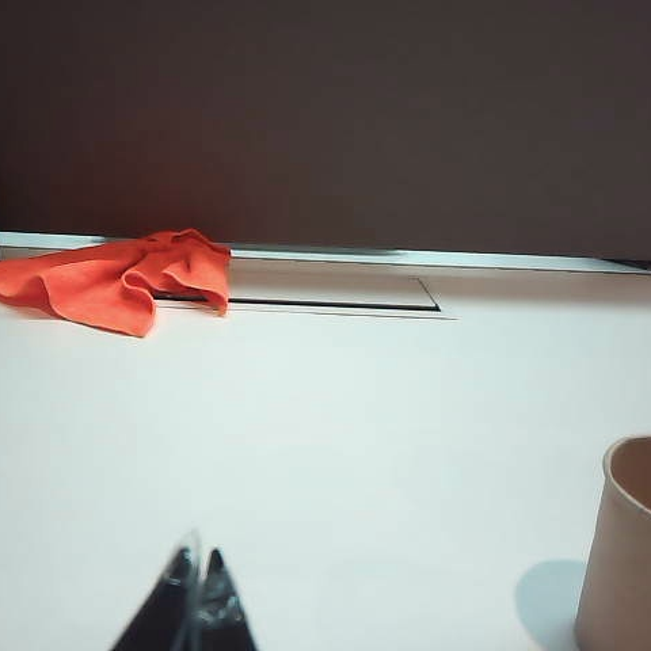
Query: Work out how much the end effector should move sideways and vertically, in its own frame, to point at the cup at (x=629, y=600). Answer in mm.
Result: Go 155mm to the right and 133mm down.
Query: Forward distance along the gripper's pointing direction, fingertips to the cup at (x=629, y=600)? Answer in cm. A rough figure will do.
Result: About 10cm along the axis.
